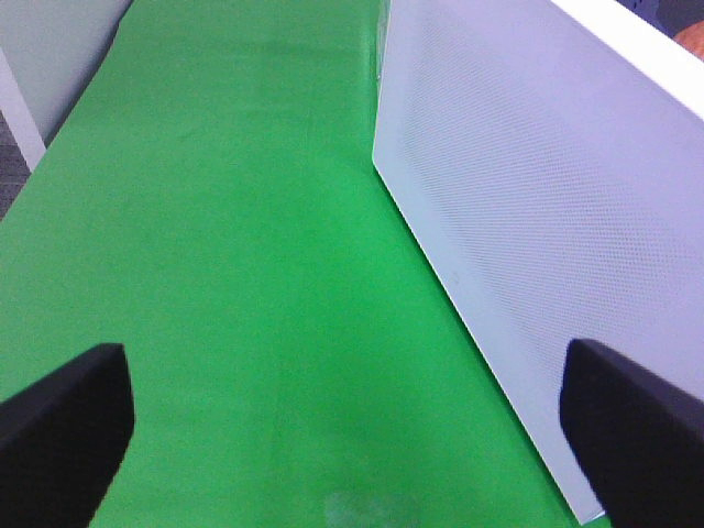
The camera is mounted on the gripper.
In this image, the depth of the spot at pixel (x=681, y=384) is roughly 241 millimeters.
In this image, the depth of the spot at pixel (x=660, y=222) is roughly 234 millimeters.
In this image, the depth of the spot at pixel (x=44, y=369) is roughly 395 millimeters.
In this image, the depth of the spot at pixel (x=326, y=449) is roughly 367 millimeters.
In this image, the depth of the spot at pixel (x=191, y=406) is roughly 383 millimeters.
In this image, the depth of the spot at pixel (x=182, y=101) is roughly 622 millimeters.
The spot at pixel (x=65, y=249) has a depth from the camera of 471 millimeters.
